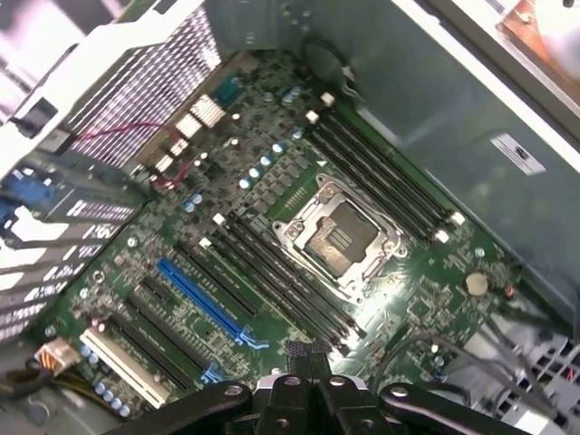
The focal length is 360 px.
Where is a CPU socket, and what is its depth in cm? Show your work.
Location: (341, 239)
Edge pixels: (303, 207), (379, 270)
Apparent span = √((379 - 303)² + (270 - 207)²) = 99 px
Physical span ≈ 8.4 cm
Distance from the camera = focal length · physical span / apparent span = 360 · 8.4 / 99 = 30.5 cm
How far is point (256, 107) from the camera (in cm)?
31.0
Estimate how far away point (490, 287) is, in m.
0.31
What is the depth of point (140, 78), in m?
0.20
